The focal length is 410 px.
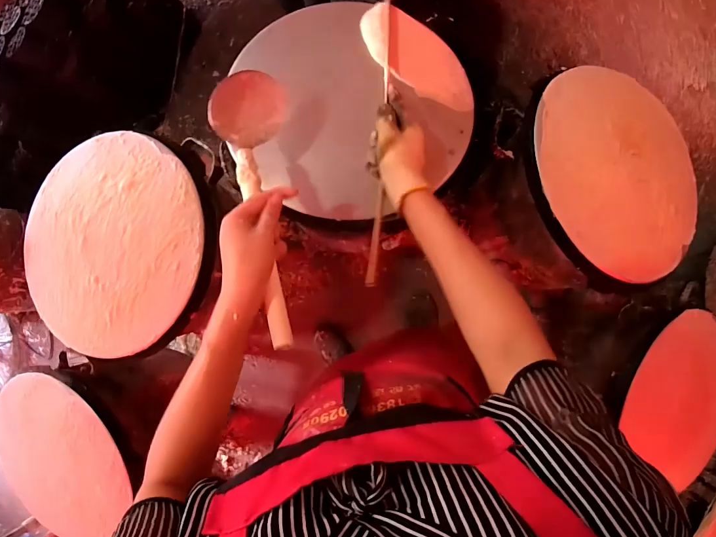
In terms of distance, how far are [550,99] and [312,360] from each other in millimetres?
1082

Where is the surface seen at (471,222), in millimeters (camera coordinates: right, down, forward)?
(286, -113, 984)

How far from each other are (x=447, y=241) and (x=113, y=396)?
2.118 feet

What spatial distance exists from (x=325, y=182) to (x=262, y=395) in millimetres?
1057

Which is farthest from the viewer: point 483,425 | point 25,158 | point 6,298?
point 25,158

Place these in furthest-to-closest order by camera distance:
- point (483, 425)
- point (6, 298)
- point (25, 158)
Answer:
point (25, 158) → point (6, 298) → point (483, 425)

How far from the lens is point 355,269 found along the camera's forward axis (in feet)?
4.642

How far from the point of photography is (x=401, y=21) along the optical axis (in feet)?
1.832

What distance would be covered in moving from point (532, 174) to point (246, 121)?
1.427 ft

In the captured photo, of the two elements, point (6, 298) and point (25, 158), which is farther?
point (25, 158)

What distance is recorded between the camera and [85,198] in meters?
0.557

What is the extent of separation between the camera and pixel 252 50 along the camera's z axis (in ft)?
1.844

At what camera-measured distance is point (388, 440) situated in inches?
10.92

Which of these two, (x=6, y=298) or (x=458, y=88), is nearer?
(x=458, y=88)

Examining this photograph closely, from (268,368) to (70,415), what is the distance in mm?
865

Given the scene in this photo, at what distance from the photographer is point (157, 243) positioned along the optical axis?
552 millimetres

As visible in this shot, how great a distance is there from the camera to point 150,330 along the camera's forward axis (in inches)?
21.62

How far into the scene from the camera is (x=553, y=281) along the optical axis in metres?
0.763

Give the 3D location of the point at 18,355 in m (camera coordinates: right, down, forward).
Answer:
(-1.522, 0.403, 1.319)

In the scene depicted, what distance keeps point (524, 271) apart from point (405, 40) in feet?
1.783

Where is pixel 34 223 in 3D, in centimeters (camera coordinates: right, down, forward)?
(-58.4, -8.6, 56.1)

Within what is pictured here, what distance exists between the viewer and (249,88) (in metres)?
0.444
